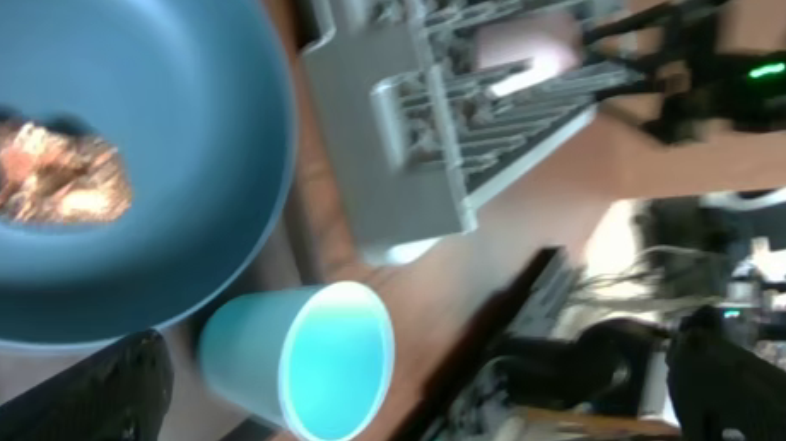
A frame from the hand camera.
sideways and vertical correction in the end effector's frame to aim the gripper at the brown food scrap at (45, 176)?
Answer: Left by 15.7 centimeters, down by 3.5 centimeters.
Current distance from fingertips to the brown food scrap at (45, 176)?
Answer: 20.8 centimeters.
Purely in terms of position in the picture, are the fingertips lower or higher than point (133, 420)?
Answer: Higher.
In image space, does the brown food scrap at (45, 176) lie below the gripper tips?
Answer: No.
